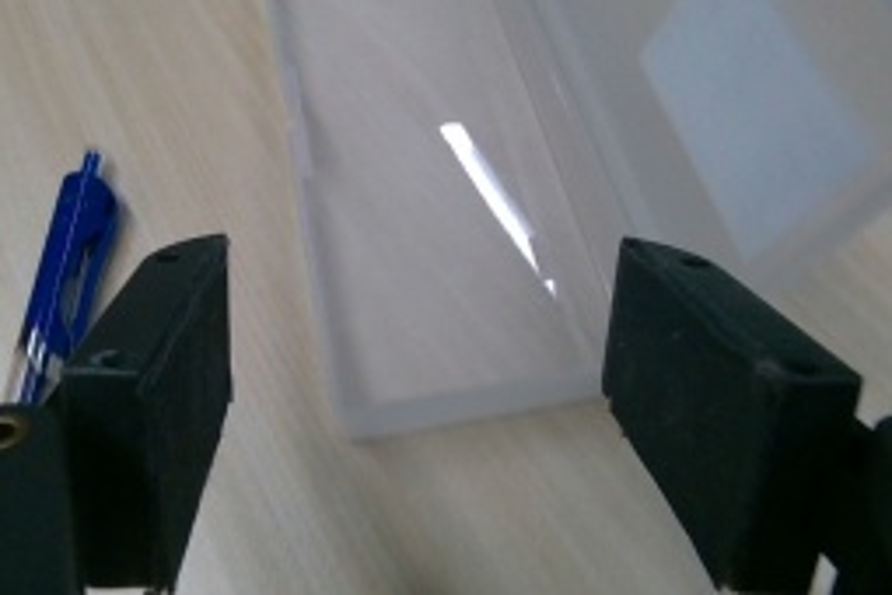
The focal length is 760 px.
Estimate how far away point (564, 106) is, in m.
0.212
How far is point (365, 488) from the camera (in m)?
0.161
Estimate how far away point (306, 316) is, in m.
0.183
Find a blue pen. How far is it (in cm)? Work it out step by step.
Location: (85, 208)
Opposite edges: (40, 272), (94, 287)
Span in the image = √((94 − 40)² + (287 − 272)²) = 56 px
Real span ≈ 1.3 cm
Depth = focal length × real span / span in the image = 760 × 1.3 / 56 = 17.6 cm
